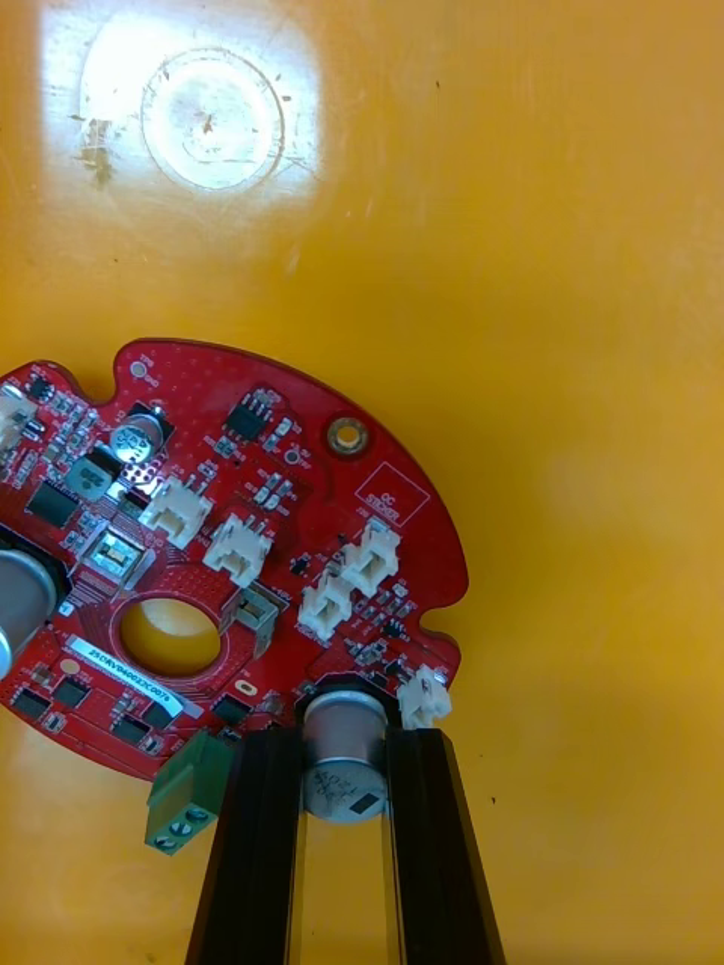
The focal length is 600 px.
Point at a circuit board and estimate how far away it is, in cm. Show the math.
Pixel: (305, 537)
Edges: (52, 560), (463, 560)
Size in the image = 463 − 52 = 411 px
Real size ≈ 6.8 cm
Distance = focal length × real size ÷ size in the image = 600 × 6.8 ÷ 411 = 9.9 cm
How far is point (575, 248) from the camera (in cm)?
9.6
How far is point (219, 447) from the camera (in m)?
0.091
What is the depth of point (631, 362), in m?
0.103
